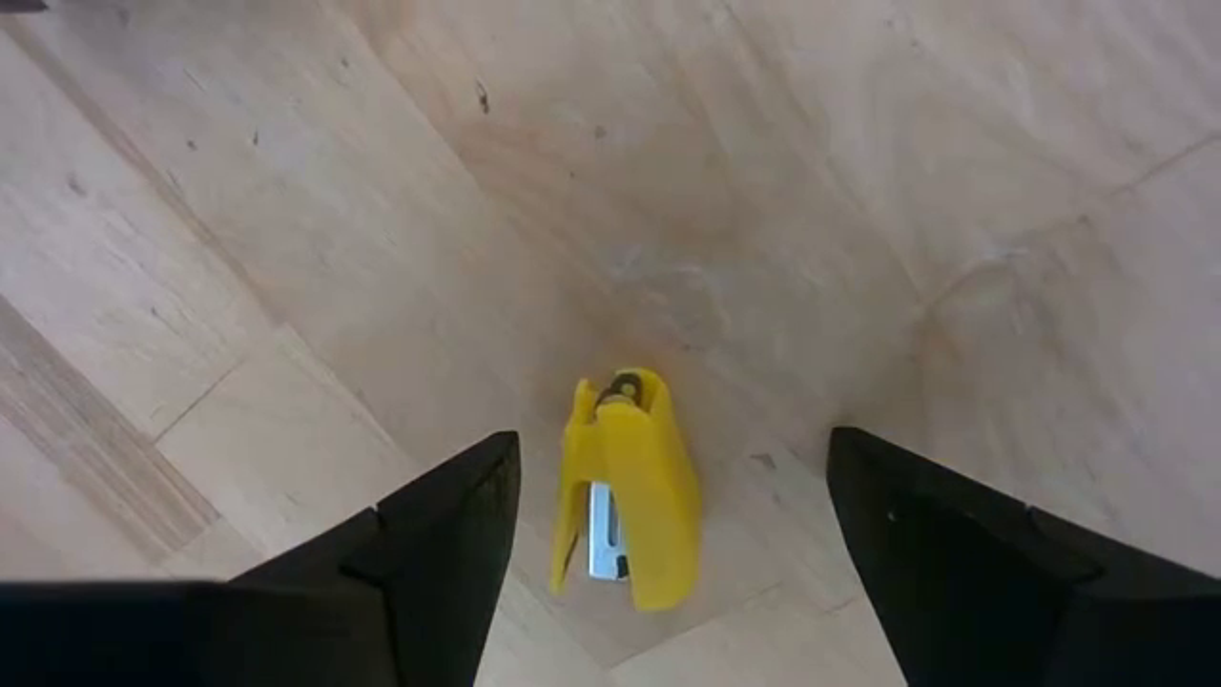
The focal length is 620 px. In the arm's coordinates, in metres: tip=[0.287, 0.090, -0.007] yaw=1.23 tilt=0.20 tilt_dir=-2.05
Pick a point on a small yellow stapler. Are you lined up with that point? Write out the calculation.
Small yellow stapler: pixel (628, 493)
Going straight down, the gripper lands at: (673, 451)
Offset right in the picture ≈ -0.006 m
Offset up in the picture ≈ 0.000 m
Picture right, in the arm's axes = (cos(yaw), sin(yaw)) = (cos(1.23), sin(1.23)) = (0.334, 0.942)
Picture up, in the arm's axes = (-sin(yaw), cos(yaw)) = (-0.942, 0.334)
Move = offset right * picture right + offset up * picture up = -0.006 * (0.334, 0.942) + 0.000 * (-0.942, 0.334) = (-0.002, -0.006) m
New position = tip + move = (0.287, 0.090) + (-0.002, -0.006) = (0.285, 0.084) m
Length of the move = sqrt((-0.002)^2 + (-0.006)^2) = 0.006 m
Lined up (within 0.02 m)? 0.006 < 0.02, so yes
